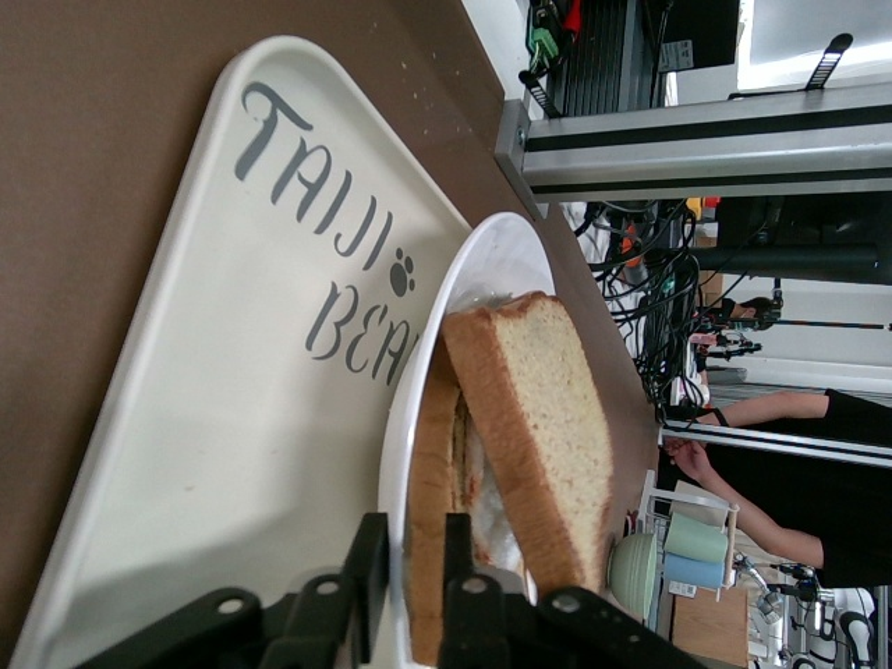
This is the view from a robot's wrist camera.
my fingertips and the white plate seen at x=499, y=261, less than 7.6 inches apart? Return a boolean. Answer: True
